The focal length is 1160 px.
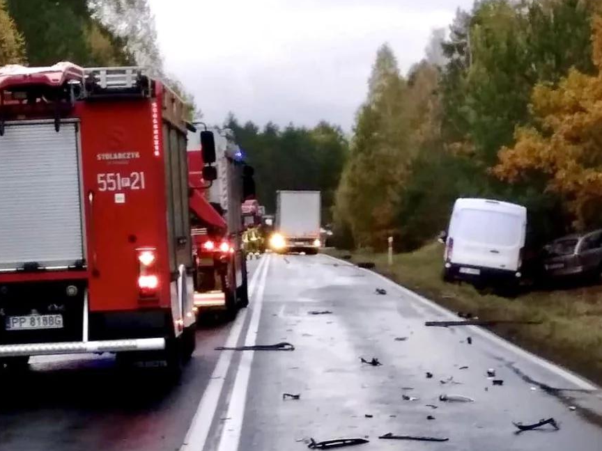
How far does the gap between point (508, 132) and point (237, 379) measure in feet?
74.7

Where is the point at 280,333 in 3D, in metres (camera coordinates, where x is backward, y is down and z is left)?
(-18.57, 1.72, 0.33)

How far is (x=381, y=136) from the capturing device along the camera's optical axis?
259ft

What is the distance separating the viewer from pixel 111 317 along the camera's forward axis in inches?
457

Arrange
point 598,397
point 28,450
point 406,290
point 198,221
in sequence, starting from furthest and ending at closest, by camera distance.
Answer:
point 406,290, point 198,221, point 598,397, point 28,450

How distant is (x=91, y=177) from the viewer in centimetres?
1160

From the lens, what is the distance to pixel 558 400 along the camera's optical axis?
11.4 meters

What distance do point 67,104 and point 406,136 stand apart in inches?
2680

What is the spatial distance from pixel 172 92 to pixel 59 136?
2.06m

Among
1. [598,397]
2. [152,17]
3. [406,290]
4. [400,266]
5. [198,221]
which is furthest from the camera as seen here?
[152,17]

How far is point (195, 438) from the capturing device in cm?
958

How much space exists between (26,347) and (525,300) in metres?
19.6

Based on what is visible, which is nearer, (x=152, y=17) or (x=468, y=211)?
(x=468, y=211)

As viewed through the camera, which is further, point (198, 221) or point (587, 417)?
point (198, 221)

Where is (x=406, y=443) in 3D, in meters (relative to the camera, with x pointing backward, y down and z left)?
(-9.30, 1.75, -0.84)

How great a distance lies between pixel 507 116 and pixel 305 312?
14162mm

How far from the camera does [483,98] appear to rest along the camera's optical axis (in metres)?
35.0

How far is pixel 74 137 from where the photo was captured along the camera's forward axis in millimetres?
11597

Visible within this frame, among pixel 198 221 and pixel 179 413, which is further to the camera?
pixel 198 221

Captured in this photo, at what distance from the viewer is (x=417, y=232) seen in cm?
6406

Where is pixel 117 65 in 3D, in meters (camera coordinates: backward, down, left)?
(-69.63, -9.59, 10.96)

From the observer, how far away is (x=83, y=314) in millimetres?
11603

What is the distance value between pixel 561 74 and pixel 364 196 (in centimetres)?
4848
